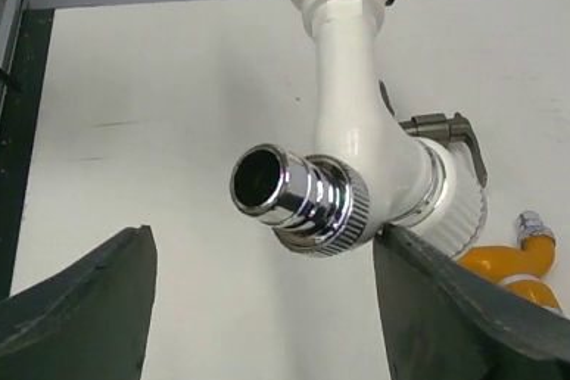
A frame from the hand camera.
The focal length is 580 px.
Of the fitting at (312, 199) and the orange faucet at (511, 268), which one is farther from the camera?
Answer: orange faucet
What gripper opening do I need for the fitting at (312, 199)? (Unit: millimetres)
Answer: 22
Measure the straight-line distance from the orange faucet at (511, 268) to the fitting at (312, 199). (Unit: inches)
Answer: 10
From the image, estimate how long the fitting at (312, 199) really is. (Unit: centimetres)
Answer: 3
